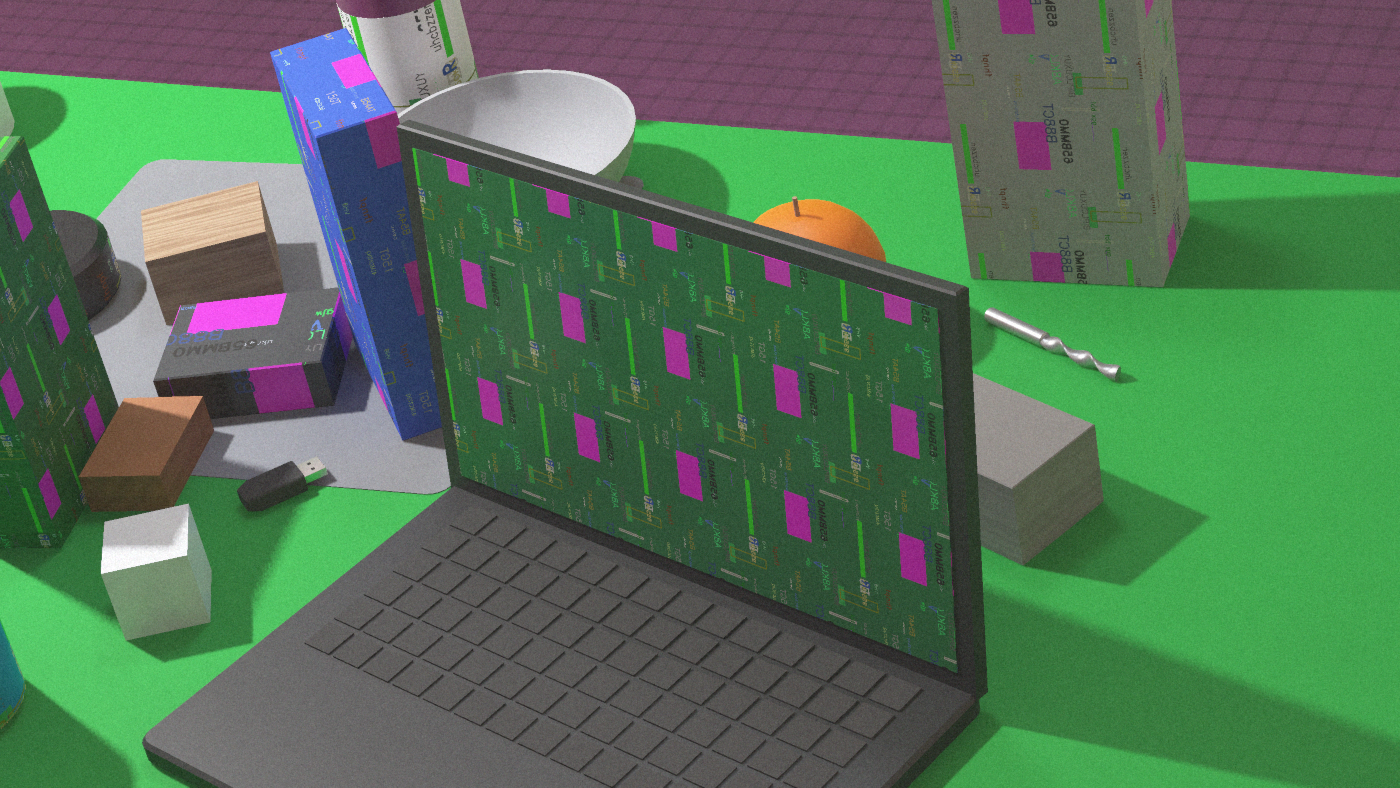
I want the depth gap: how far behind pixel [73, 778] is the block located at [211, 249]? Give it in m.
0.27
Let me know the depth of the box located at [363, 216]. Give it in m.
1.37
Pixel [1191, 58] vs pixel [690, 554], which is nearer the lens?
pixel [690, 554]
